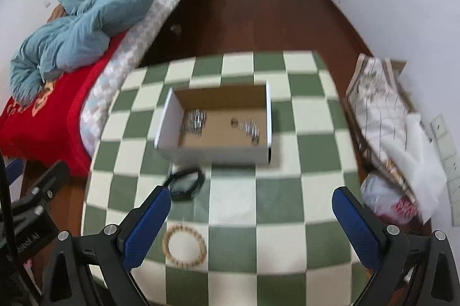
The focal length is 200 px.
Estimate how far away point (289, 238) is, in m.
0.27
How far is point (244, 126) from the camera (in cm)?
36.5
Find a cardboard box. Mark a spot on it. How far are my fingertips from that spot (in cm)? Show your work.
Where the fingertips would meet: at (252, 185), depth ~ 12.9 cm
Cardboard box: at (255, 99), depth ~ 36.0 cm
Forward = object depth - fingertip depth = 36.0 - 12.9 = 23.1 cm
Right of the fingertips ~ 0.6 cm
Down from the fingertips ~ -9.8 cm
Total distance = sqrt(forward**2 + right**2 + down**2) = sqrt(23.1**2 + 0.6**2 + (-9.8)**2) = 25.1 cm
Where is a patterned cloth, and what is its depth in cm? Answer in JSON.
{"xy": [281, 259], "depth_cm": 24.8}
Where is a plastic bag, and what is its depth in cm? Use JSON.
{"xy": [385, 199], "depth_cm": 55.6}
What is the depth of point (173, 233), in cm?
27.6
